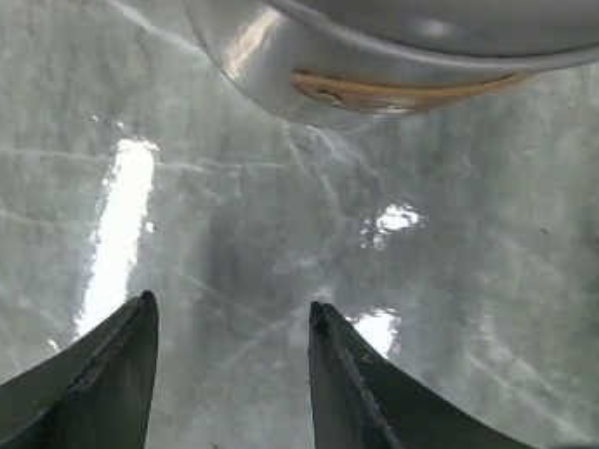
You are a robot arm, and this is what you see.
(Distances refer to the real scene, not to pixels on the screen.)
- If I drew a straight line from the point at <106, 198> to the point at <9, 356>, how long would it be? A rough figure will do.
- Somewhere around 6 cm.
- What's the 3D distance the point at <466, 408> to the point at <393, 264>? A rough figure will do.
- Roughly 6 cm.
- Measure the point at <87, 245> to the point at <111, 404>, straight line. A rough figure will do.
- Estimated: 13 cm.
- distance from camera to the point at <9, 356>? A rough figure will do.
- About 23 cm from the camera.
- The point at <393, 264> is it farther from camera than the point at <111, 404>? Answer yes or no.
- yes
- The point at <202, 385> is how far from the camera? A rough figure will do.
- I'd say 23 cm.
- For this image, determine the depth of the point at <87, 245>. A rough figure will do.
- Somewhere near 23 cm.
